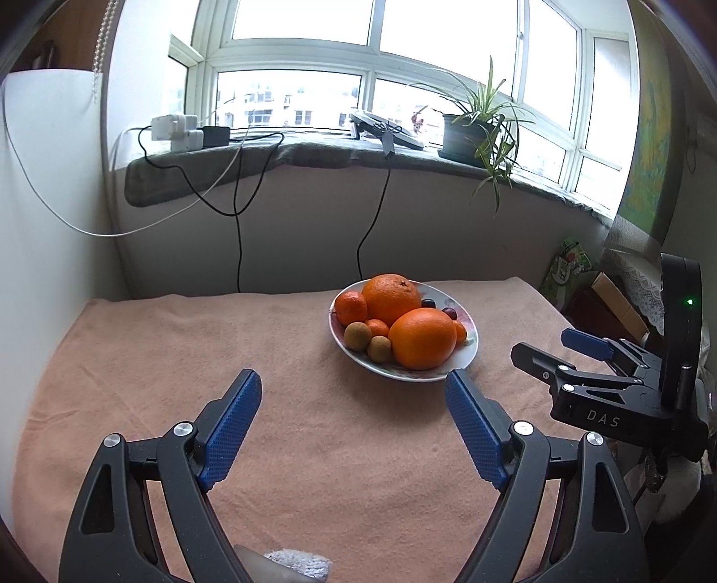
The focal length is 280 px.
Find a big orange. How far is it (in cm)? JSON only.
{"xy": [421, 337], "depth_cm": 25.4}
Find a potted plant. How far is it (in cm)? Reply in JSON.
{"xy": [476, 134], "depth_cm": 48.5}
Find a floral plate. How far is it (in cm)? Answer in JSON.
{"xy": [464, 353], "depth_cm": 28.5}
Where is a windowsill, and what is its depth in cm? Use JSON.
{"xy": [148, 187], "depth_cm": 34.8}
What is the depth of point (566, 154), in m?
1.335
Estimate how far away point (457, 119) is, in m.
0.458
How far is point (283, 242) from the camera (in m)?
0.477
